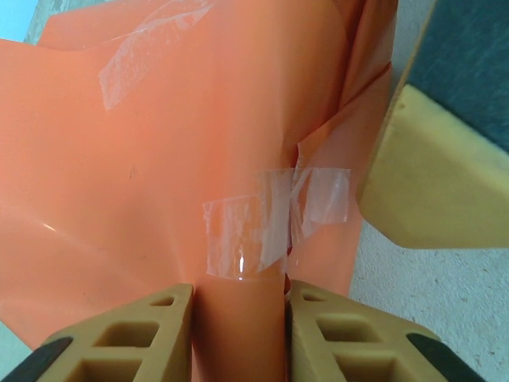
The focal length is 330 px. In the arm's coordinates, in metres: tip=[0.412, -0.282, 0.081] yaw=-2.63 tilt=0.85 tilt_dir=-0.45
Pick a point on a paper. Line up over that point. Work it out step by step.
Paper: pixel (153, 161)
Where the gripper would land: (236, 296)
Offset right in the image ~ -0.024 m
Offset up in the image ~ 0.040 m
Image right, in the arm's axes = (cos(yaw), sin(yaw)) = (cos(-2.63), sin(-2.63)) = (-0.872, -0.490)
Image up, in the arm's axes = (-sin(yaw), cos(yaw)) = (0.490, -0.872)
Move = offset right * image right + offset up * image up = -0.024 * (-0.872, -0.490) + 0.040 * (0.490, -0.872) = (0.041, -0.023) m
Goal = tip + move = (0.412, -0.282) + (0.041, -0.023) = (0.453, -0.305) m
Distance to move = sqrt(0.041**2 + (-0.023)**2) = 0.047 m
Lined up to begin with (within 0.02 m)? 0.047 >= 0.02, so no
